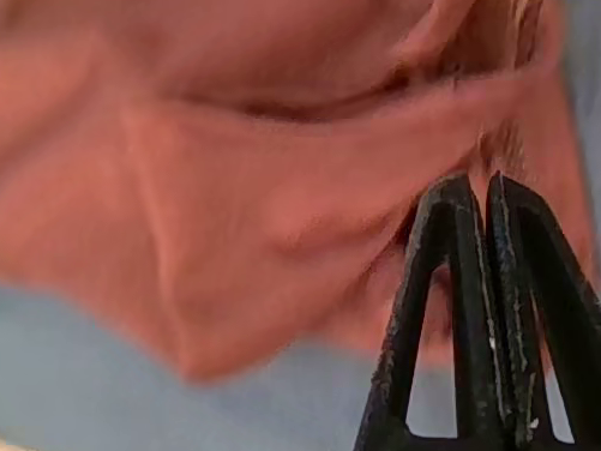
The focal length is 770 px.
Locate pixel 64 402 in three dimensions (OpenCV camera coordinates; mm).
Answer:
(-105, 80, 370)

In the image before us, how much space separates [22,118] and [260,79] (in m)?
0.082

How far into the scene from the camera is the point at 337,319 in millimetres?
230

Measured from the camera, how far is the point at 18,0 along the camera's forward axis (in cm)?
24.6

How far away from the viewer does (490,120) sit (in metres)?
0.184

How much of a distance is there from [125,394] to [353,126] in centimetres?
19.8

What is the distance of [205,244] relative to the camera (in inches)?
8.19

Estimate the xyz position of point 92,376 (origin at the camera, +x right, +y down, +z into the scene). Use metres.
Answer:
(-0.087, 0.065, 0.349)

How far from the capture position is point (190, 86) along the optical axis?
0.213 m

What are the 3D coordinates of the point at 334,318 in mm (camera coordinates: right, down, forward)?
(11, 27, 229)

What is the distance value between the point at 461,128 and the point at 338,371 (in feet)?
0.369

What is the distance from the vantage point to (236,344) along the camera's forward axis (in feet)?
0.727

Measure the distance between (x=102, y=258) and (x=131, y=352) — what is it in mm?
91

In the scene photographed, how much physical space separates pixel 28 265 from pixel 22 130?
0.043 metres

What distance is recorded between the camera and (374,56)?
196mm

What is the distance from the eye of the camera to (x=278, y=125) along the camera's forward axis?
0.195m

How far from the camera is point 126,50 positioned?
22.4 centimetres

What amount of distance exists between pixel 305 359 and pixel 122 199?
0.085 meters
